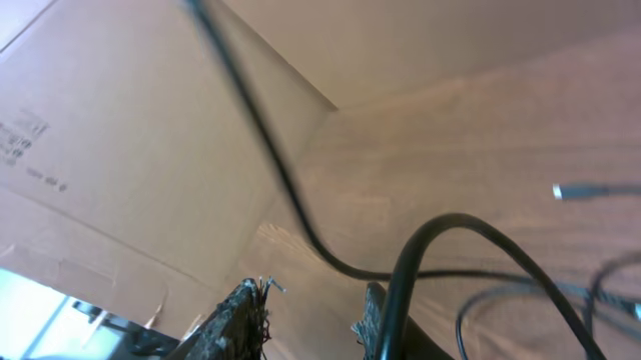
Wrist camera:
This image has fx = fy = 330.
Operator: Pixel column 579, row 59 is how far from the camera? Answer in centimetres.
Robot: 39
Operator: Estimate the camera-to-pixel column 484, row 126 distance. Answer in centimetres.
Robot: 45
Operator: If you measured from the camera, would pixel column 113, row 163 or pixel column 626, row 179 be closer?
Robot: pixel column 626, row 179
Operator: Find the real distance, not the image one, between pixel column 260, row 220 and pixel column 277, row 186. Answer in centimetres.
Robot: 11
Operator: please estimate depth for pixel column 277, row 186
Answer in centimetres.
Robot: 94
